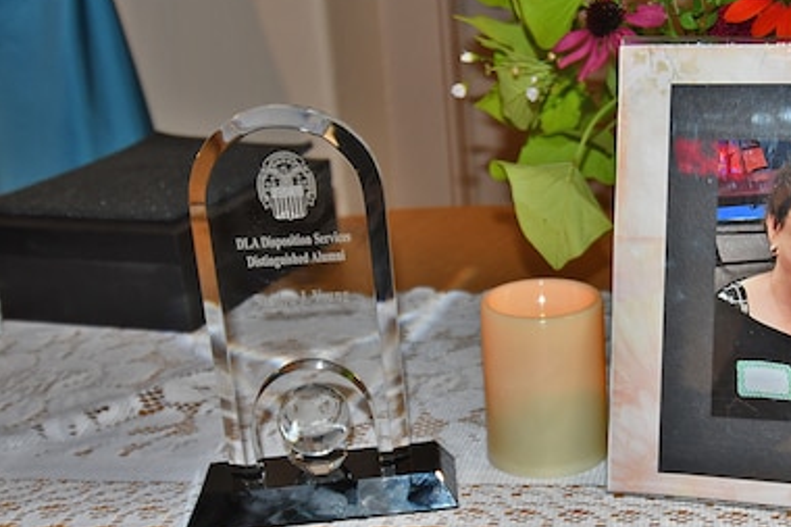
real distance the trophy black base near (x=323, y=492) to the glass award trophy near (x=302, y=330): 10 cm
depth of the glass award trophy: 99 cm
larger_object the glass award trophy vs the trophy black base: the glass award trophy
the trophy black base distance from viewpoint: 97 cm
